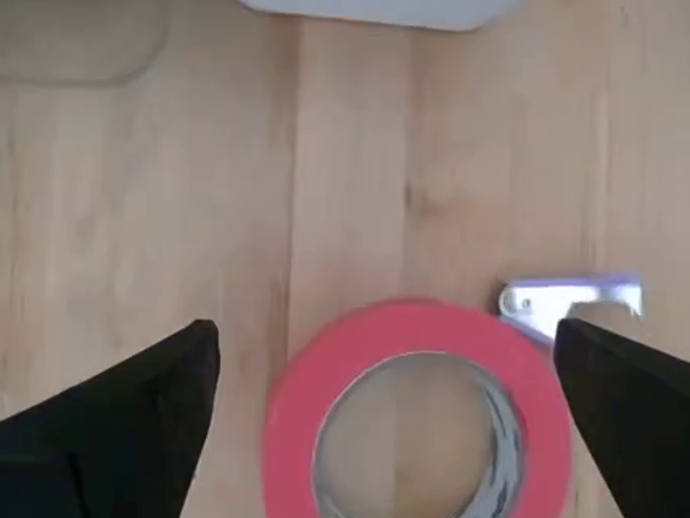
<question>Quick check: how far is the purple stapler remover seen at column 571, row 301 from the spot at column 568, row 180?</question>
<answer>About 5.4 cm.</answer>
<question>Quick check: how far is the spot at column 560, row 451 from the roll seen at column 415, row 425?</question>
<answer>About 5.4 cm.</answer>
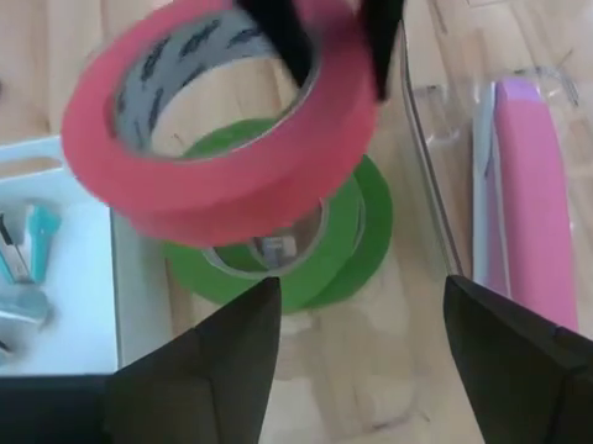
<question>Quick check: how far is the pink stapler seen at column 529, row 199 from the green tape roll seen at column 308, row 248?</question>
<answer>About 13.4 cm.</answer>
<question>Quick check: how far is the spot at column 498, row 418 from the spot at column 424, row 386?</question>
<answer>About 19.7 cm.</answer>
